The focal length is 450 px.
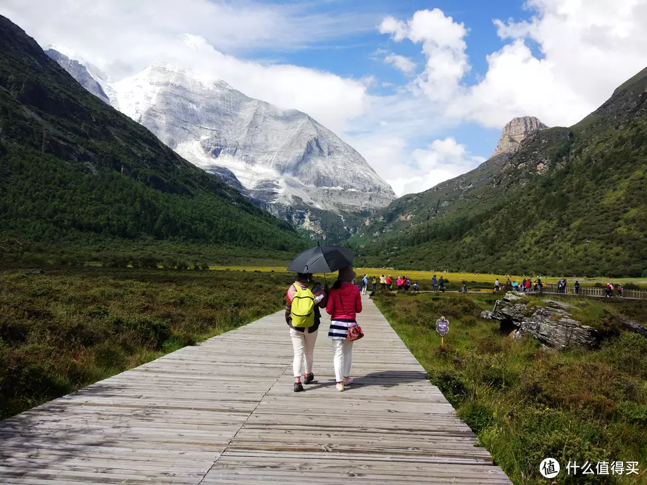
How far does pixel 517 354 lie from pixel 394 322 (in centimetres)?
776

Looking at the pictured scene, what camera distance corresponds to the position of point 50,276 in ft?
115

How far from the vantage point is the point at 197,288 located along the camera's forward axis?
115 feet

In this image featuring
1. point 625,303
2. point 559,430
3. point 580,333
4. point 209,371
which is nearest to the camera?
point 559,430

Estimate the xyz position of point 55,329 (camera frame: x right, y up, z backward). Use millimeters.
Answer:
(-6182, -2017, -10297)

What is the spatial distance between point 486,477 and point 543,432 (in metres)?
1.85

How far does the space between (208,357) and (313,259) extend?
441 cm

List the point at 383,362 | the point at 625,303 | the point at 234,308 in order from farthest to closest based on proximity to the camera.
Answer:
the point at 625,303, the point at 234,308, the point at 383,362

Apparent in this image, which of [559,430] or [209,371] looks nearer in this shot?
[559,430]

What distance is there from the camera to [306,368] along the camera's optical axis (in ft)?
26.5

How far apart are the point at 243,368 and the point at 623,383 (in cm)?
796

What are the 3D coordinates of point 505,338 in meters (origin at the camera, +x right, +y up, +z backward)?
(7.35, -3.90, -18.08)

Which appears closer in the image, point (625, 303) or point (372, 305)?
point (372, 305)

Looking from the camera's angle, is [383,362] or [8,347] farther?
[383,362]

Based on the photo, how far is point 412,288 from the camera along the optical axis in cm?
5641

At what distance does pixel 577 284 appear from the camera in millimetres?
50062

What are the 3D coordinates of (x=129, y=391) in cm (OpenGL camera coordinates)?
(-309, -237, -710)

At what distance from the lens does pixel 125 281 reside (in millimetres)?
35500

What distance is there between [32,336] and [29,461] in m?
5.88

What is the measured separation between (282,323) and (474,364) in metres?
10.0

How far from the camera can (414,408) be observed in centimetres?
659

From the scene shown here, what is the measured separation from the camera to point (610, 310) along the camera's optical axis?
1819cm

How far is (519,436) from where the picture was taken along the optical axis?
5.61m
